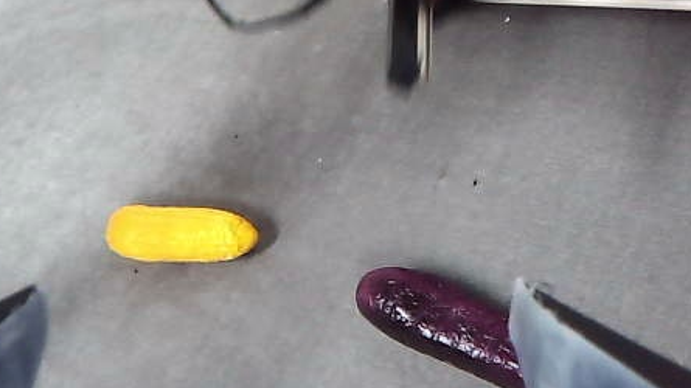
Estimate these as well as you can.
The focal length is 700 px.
### Before grasping the eggplant near 427,312, what lateral and vertical alignment move is needed, in m? Reply in plain English.
Lining up the fingers on the eggplant near 427,312 means moving them 0.082 m right and 0.152 m down.

### For the corn near 142,232, what's the left/right correction for the gripper, in m? Reply in plain English.
Taken left-right from the claw, the corn near 142,232 is located 0.109 m left.

### Robot, how far forward along the tool axis is the eggplant near 427,312 from your fingertips, in m? Reply in plain English.
The fingertips would come level with the eggplant near 427,312 after a forward move of 0.230 m.

